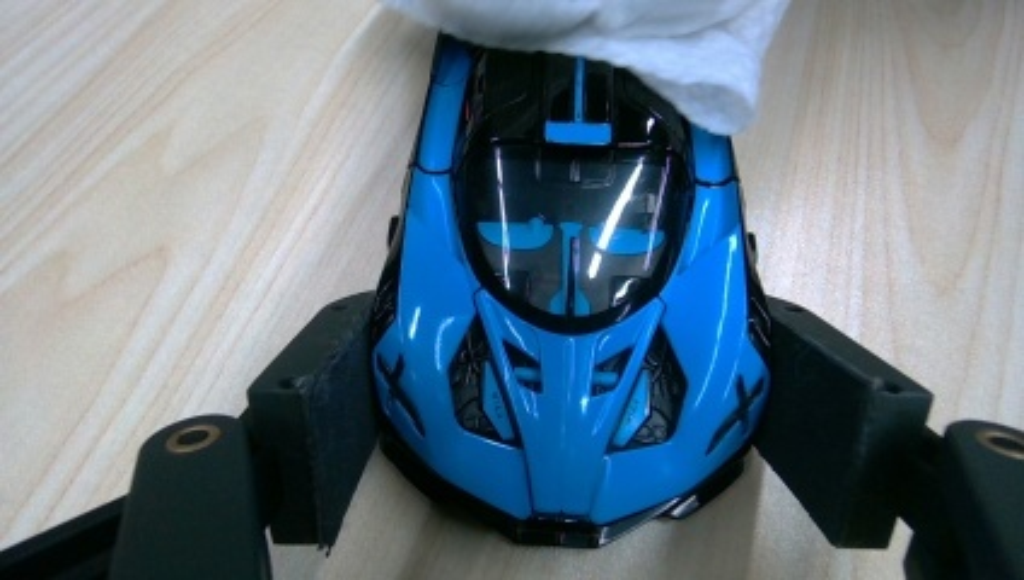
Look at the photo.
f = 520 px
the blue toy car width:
6.0 cm.
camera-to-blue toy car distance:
7.7 cm.
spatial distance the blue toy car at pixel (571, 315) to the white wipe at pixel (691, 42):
5.1 cm.
